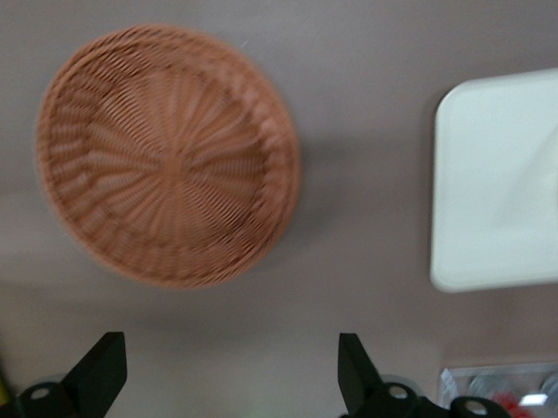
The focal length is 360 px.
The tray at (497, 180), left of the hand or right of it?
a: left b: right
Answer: b
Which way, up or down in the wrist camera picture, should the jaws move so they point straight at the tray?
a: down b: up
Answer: b
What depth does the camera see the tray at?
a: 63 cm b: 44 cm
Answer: b
